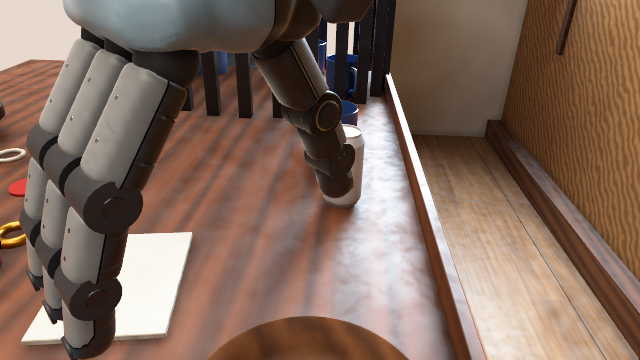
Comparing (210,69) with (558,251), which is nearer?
(210,69)

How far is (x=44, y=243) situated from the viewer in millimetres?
207

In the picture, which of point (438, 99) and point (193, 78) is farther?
point (438, 99)

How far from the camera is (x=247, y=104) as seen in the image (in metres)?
1.008

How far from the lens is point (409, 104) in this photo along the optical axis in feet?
9.974

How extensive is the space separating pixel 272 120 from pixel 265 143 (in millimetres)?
128

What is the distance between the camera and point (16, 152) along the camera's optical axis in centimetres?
83.5

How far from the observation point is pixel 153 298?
503 millimetres

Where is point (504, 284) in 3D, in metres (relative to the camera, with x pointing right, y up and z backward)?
(0.730, -0.414, -1.790)

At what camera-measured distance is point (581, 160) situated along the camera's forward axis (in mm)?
2042

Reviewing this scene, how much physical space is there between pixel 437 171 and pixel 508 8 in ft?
3.563

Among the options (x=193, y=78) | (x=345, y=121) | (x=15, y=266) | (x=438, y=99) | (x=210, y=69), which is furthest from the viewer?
(x=438, y=99)

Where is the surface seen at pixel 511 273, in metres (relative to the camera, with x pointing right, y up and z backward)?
(0.784, -0.383, -1.850)

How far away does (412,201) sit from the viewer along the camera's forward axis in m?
0.717

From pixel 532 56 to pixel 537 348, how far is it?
175.3 centimetres

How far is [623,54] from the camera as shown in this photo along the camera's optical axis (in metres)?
1.772

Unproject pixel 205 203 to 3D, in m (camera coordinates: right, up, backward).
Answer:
(-0.177, -0.036, -0.698)

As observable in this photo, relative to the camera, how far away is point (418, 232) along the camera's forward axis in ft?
2.106

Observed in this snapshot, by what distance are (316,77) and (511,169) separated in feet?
8.540

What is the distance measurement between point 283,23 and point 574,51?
2365 mm

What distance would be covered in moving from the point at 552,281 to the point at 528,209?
0.561 m

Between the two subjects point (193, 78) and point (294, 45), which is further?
point (294, 45)

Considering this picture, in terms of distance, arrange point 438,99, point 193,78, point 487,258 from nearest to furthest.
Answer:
point 193,78
point 487,258
point 438,99
